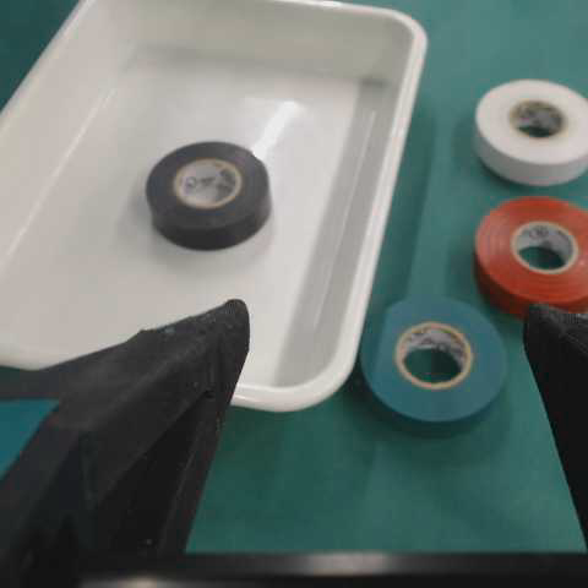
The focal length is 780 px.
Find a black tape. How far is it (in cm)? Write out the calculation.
Position in the image: (208, 190)
Opposite edges: (149, 204), (268, 187)
Size in pixels = √((268 − 149)² + (204 − 187)²) = 120 px
Real size ≈ 6.3 cm
Distance from the camera = focal length × real size ÷ size in pixels = 780 × 6.3 ÷ 120 = 41.0 cm
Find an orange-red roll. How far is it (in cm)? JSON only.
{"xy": [534, 221], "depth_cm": 42.4}
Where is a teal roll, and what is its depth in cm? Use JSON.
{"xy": [445, 325], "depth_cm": 37.9}
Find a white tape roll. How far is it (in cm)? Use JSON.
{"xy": [537, 129], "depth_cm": 48.6}
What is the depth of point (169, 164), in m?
0.431
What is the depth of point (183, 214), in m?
0.409
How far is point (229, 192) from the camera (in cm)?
43.5
